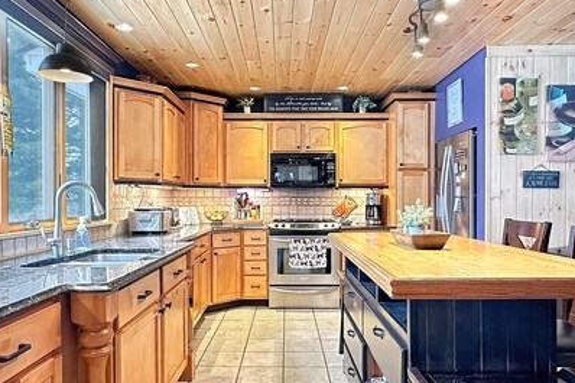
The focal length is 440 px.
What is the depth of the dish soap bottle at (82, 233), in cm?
257.6
